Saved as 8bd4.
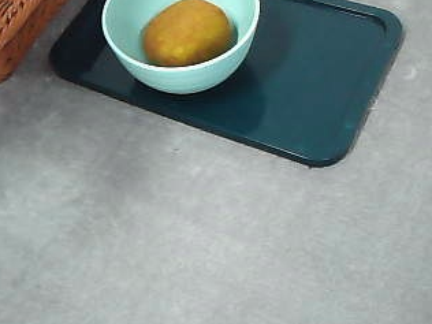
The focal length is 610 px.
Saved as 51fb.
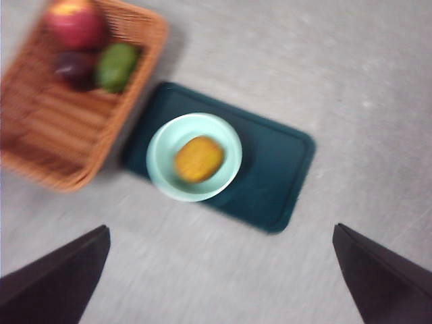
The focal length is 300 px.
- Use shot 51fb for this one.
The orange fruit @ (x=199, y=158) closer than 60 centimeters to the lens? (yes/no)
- yes
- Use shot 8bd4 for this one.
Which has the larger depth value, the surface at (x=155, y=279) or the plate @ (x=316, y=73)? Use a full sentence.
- Seen from the camera, of the surface at (x=155, y=279) and the plate @ (x=316, y=73) the further one is the plate @ (x=316, y=73).
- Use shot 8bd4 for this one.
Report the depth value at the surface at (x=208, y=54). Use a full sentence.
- From the look of it, the surface at (x=208, y=54) is 48.2 centimeters from the camera.
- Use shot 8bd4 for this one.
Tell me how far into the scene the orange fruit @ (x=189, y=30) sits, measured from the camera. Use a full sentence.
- The camera sees the orange fruit @ (x=189, y=30) at a depth of 47.9 centimeters.
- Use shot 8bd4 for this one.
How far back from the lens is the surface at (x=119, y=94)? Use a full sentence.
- The surface at (x=119, y=94) appears at a camera distance of 51.0 centimeters.
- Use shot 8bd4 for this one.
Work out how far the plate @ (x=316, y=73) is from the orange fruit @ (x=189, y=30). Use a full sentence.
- The plate @ (x=316, y=73) and the orange fruit @ (x=189, y=30) sit about 10.8 centimeters from each other.
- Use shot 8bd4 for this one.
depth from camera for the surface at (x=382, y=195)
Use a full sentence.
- Looking through the camera, the surface at (x=382, y=195) is about 44.1 centimeters away.
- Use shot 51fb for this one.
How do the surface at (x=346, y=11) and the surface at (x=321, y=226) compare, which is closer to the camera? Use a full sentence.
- In the depth comparison of the surface at (x=346, y=11) and the surface at (x=321, y=226), the closer one is the surface at (x=321, y=226).
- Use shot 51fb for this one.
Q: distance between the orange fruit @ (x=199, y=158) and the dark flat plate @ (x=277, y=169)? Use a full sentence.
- The orange fruit @ (x=199, y=158) and the dark flat plate @ (x=277, y=169) are 12.0 centimeters apart.
